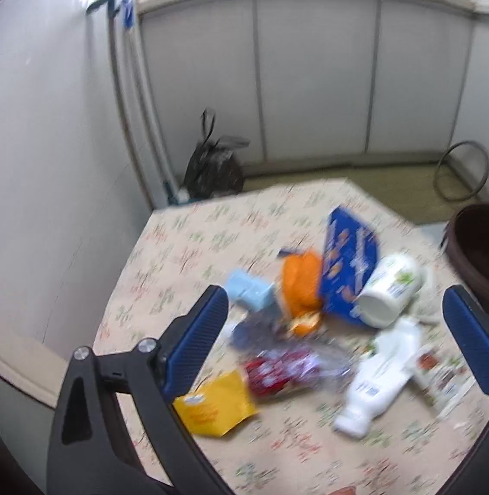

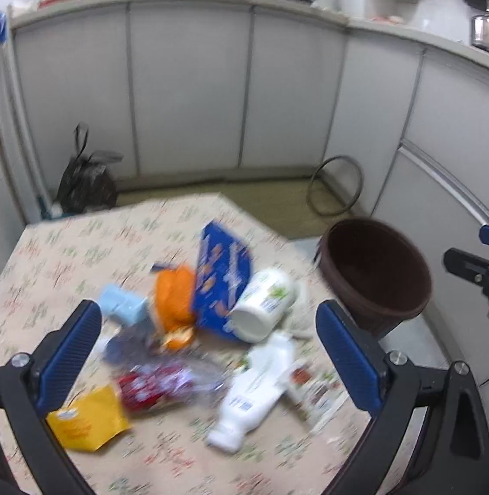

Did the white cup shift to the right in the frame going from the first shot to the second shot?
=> no
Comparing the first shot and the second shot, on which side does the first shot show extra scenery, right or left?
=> left
